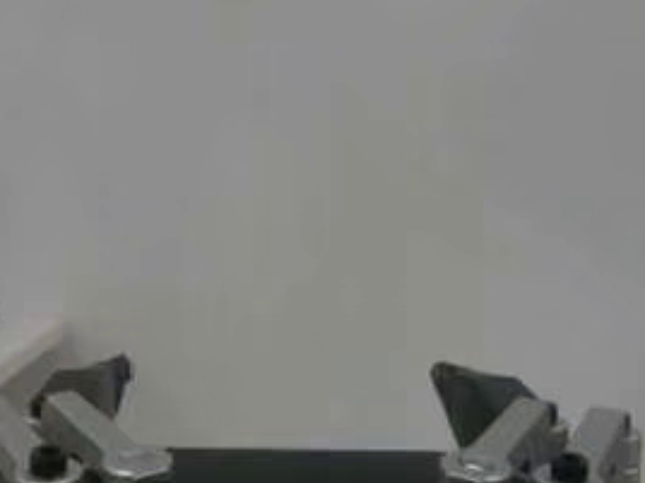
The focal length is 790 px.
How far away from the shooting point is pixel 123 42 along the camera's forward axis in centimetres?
70.2

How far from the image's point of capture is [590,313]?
702mm

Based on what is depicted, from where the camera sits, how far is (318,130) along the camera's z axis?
0.698 meters

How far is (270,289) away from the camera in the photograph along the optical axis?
72.3cm

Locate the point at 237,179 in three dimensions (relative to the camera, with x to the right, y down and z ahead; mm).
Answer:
(-78, -57, 711)

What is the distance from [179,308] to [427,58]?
31.7cm

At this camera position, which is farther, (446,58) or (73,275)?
(73,275)

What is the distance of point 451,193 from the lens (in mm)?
696

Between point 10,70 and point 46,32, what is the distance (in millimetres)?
51

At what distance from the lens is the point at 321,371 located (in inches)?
28.73

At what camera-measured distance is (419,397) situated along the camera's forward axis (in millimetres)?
726

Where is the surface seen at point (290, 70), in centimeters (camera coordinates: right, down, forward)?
(-2.9, -15.1, 69.2)

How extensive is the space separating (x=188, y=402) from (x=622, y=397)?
383 millimetres

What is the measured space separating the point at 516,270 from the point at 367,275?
128 mm

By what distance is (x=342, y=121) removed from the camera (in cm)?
69.5

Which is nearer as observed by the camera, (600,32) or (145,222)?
(600,32)

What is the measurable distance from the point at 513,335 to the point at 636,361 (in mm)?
103

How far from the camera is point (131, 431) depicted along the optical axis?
2.478 ft

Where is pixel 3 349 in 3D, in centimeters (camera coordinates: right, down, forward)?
(-26.6, 9.0, 64.8)

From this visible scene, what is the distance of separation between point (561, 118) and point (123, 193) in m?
0.392
